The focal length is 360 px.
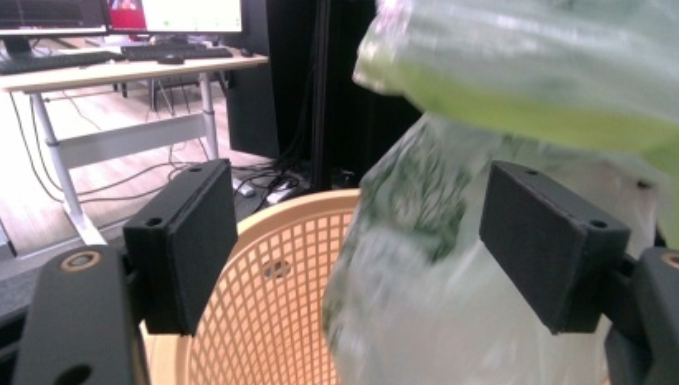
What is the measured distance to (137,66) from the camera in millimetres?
1390

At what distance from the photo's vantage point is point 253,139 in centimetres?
210.2

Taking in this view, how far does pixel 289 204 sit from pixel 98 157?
1.783 metres

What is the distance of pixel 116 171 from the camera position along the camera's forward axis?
217.8 centimetres

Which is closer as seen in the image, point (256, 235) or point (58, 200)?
point (256, 235)

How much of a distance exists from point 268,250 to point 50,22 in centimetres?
169.1

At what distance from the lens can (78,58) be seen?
1.360 metres

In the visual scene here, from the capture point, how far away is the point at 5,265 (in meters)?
1.410

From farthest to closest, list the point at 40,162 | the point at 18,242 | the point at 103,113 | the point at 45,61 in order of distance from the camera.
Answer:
the point at 103,113 > the point at 40,162 > the point at 18,242 > the point at 45,61

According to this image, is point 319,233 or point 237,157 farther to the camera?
point 237,157

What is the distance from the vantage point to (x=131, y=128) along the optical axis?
1.745 m

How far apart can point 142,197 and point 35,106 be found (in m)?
0.644

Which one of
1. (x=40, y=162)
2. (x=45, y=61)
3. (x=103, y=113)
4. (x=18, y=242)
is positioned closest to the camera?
(x=45, y=61)

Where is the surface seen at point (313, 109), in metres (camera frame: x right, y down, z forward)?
(-0.131, -0.407, 1.773)

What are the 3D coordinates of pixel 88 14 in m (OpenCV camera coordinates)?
(-1.032, -0.733, 1.462)

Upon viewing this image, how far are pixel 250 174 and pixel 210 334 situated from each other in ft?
6.745

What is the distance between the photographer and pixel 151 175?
84.60 inches

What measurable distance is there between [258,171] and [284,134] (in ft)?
1.230

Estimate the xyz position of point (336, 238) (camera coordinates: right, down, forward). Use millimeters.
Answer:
(-3, 41, 319)

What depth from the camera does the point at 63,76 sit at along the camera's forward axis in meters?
1.189

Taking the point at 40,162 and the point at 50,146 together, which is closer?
the point at 50,146

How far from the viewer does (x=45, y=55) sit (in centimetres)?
136.9

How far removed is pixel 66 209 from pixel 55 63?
0.792m
